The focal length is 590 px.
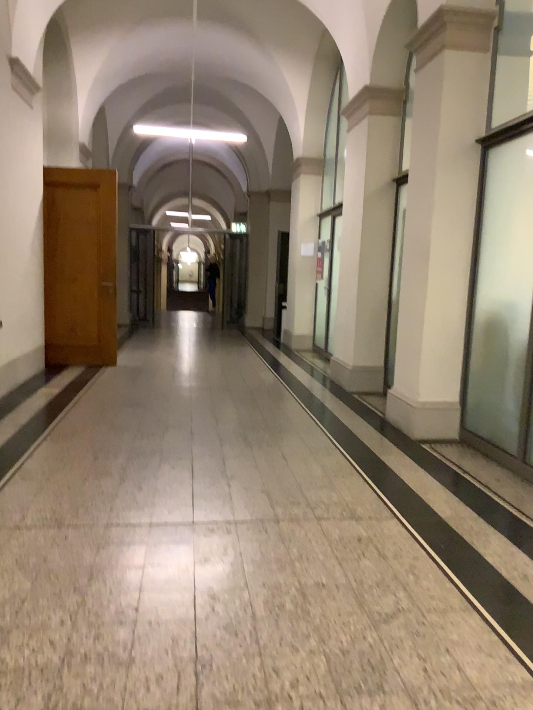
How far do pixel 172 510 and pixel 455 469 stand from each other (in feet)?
6.09

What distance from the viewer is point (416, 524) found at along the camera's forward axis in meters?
2.85

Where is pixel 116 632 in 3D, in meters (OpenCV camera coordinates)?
(-0.48, 0.92, 1.90)

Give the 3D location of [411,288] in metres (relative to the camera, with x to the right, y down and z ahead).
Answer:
(1.15, -0.46, 4.64)

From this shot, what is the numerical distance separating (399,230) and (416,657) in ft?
11.8

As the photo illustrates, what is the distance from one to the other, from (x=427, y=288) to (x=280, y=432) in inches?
60.9

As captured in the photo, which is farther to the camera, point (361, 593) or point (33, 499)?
point (33, 499)

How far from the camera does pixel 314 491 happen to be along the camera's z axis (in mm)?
3242

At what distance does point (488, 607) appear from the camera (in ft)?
7.02

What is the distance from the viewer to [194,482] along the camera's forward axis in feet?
10.7

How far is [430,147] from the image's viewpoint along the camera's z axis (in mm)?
4371

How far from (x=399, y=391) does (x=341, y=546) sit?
2348 millimetres

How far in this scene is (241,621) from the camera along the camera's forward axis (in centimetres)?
200

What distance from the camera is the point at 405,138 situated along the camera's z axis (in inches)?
184

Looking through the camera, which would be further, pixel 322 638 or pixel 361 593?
pixel 361 593

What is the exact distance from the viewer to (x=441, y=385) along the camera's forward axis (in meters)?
4.46

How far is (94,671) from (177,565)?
2.14ft

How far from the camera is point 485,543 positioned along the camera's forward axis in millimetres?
2662

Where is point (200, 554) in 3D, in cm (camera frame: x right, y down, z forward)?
(-27, 86, 244)

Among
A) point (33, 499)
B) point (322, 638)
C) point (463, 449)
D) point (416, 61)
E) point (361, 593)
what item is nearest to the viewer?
point (322, 638)

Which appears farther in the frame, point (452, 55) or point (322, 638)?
point (452, 55)

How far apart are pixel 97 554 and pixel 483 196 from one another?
11.2 feet

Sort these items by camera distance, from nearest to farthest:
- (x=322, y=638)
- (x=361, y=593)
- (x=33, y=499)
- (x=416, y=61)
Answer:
(x=322, y=638)
(x=361, y=593)
(x=33, y=499)
(x=416, y=61)
